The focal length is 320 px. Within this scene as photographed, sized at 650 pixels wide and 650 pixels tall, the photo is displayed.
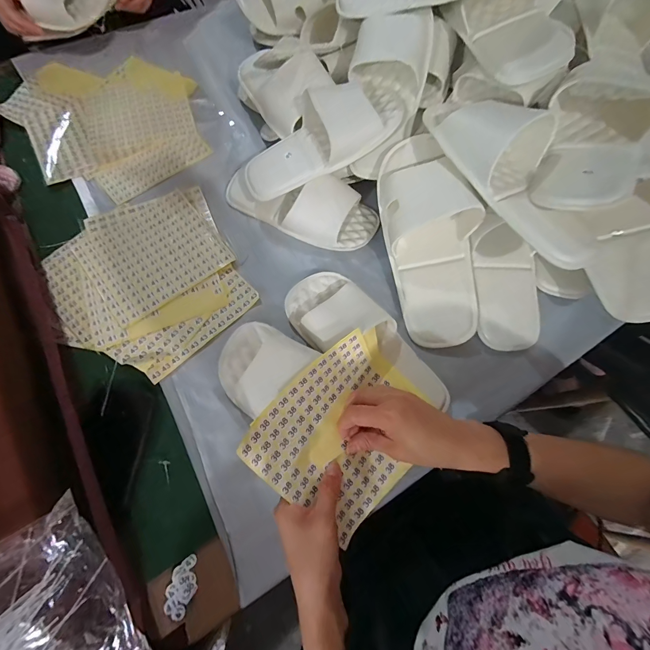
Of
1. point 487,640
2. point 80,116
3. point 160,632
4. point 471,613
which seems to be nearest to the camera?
point 487,640

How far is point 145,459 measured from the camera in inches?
13.66

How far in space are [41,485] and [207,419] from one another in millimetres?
147

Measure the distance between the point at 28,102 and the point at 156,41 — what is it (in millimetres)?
283

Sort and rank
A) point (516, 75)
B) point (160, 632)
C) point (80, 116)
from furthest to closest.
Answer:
point (80, 116) > point (516, 75) > point (160, 632)

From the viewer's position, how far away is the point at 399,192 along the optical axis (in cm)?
41.8

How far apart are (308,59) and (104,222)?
369 mm

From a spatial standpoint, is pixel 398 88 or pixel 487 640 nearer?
pixel 487 640

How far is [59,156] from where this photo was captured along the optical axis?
0.502m

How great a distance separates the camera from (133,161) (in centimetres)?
50.8

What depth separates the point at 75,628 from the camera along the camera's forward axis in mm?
212

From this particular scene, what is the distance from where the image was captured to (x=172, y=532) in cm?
33.0

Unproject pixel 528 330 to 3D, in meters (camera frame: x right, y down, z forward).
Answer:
(0.265, 0.007, 0.415)

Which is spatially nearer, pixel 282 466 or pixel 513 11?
pixel 282 466

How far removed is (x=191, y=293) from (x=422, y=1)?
1.570 ft

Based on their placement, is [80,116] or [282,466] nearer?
[282,466]

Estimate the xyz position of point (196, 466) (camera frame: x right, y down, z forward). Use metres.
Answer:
(-0.141, 0.156, 0.350)

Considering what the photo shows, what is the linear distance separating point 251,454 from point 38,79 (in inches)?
29.95

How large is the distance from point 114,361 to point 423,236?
1.368 feet

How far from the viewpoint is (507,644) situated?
22.3 cm

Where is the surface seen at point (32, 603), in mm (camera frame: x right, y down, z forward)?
(-195, 186, 213)

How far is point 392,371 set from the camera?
0.376 m

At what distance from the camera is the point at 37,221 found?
461 mm
